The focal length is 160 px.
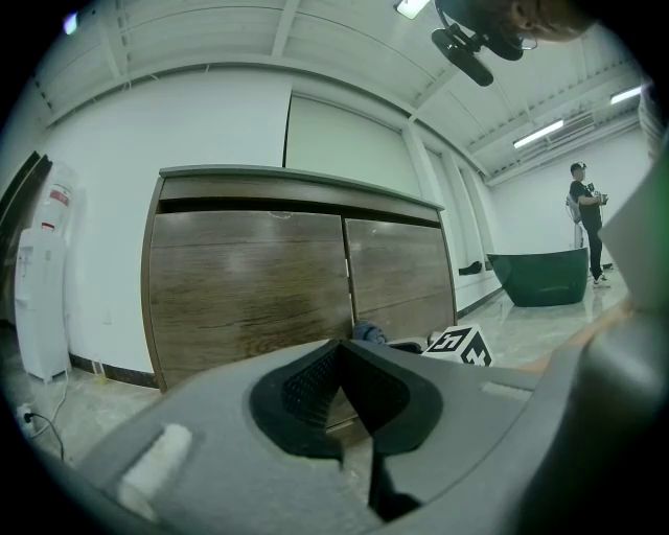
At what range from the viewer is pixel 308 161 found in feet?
3.511

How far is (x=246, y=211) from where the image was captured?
0.245 m

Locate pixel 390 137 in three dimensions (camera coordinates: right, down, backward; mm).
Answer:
(687, -1567, -1573)

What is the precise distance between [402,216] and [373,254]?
155 millimetres

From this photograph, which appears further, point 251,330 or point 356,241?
point 356,241

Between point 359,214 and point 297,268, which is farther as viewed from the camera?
point 359,214

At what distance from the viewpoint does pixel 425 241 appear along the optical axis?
41.4 cm

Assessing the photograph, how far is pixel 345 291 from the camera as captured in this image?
0.981ft

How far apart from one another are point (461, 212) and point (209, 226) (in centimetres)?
280.6

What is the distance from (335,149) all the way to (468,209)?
2079mm

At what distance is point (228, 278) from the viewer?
22.2 cm

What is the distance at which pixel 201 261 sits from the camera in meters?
0.206

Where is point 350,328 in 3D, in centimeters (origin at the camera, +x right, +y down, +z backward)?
(3.1, 12.6, -29.2)

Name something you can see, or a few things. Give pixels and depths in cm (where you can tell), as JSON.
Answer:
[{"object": "red label", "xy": [60, 196]}, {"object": "locker", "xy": [252, 294], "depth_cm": 23.4}, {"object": "white appliance", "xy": [43, 304]}]

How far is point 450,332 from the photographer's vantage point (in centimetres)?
19.3

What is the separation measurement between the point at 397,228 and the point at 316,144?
47.84 inches

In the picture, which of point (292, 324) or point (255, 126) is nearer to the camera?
point (292, 324)

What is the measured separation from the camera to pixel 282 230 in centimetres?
26.8
